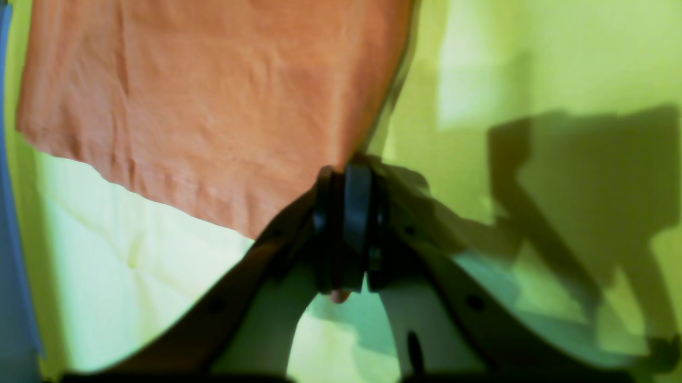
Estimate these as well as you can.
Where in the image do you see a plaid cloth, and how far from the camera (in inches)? No plaid cloth in view, so I can't say.
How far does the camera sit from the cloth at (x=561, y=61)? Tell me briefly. 2.9 inches, roughly.
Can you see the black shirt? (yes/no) no
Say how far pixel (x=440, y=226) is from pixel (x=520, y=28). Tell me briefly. approx 2.4 inches
